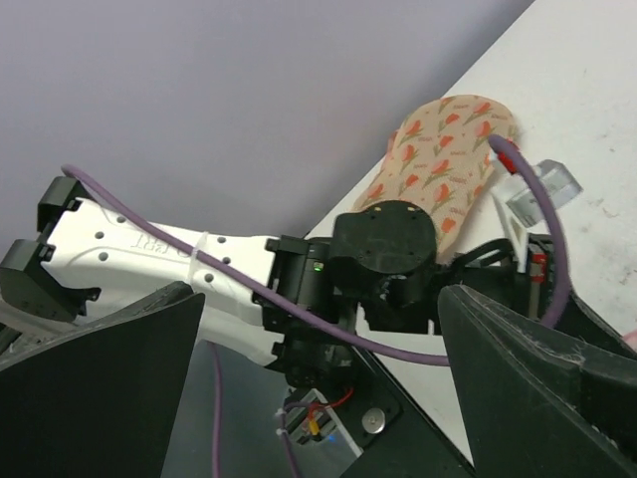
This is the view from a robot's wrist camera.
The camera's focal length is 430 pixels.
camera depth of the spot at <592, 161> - 543 millimetres.
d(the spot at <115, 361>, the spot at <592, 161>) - 613 millimetres.
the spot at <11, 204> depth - 559 millimetres.
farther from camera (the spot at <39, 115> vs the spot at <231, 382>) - The spot at <231, 382>.
